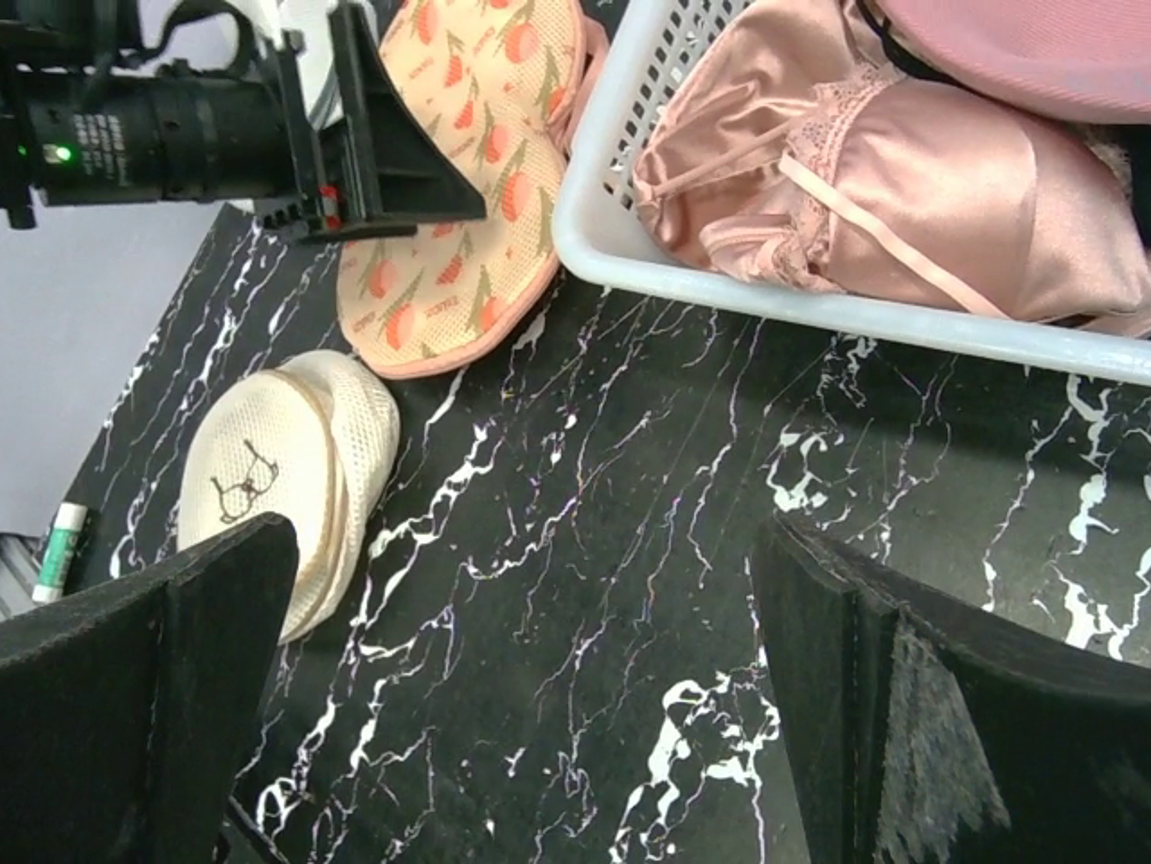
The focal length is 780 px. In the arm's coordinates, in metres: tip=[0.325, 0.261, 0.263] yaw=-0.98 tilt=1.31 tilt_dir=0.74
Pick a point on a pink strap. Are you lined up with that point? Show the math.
Pink strap: pixel (794, 170)
Spot straight below the gripper: (808, 658)
Error right in the image ≈ 0.045 m
Error up in the image ≈ 0.155 m
Image right, in the arm's axes = (cos(yaw), sin(yaw)) = (cos(-0.98), sin(-0.98)) = (0.557, -0.830)
Image up, in the arm's axes = (-sin(yaw), cos(yaw)) = (0.830, 0.557)
Move = error right × image right + error up × image up = 0.045 × (0.557, -0.830) + 0.155 × (0.830, 0.557) = (0.154, 0.049) m
Target = tip + move = (0.325, 0.261) + (0.154, 0.049) = (0.479, 0.310) m
Length of the move = √(0.154² + 0.049²) = 0.162 m
Lined up (within 0.02 m)? 0.162 ≥ 0.02, so no
